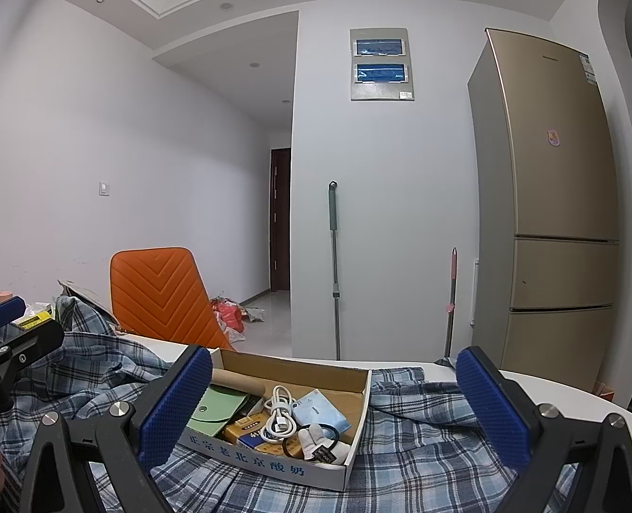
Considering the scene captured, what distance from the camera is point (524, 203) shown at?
0.764m

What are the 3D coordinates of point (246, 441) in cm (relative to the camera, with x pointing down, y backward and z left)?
(18.7, -24.7, 7.3)

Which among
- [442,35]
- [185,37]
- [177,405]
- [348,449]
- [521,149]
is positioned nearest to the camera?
[177,405]

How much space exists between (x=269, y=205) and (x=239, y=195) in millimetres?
909

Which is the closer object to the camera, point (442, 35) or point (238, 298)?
point (442, 35)

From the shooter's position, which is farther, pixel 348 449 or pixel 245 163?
pixel 245 163

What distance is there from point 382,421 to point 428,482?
0.120 meters

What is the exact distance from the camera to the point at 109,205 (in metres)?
1.602

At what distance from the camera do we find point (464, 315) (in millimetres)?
1304

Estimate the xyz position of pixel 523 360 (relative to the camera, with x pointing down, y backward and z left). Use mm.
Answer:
(375, -799, -742)

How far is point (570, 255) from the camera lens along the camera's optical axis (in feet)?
2.362

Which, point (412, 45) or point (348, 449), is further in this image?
point (412, 45)

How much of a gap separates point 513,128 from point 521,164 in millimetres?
129

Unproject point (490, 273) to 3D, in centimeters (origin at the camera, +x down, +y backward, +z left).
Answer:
(6.7, -106.2, -72.8)

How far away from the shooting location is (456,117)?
1233mm

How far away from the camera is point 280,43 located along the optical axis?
6.015ft

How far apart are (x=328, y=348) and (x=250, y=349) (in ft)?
3.490

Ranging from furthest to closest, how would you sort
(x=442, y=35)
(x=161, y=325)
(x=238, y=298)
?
(x=238, y=298) > (x=442, y=35) > (x=161, y=325)

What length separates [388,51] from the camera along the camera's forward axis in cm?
127.4

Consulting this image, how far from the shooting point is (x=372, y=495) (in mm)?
189

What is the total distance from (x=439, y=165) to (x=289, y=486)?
4.624 feet

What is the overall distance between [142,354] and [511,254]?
1.054 meters

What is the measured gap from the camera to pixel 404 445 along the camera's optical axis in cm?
26.2
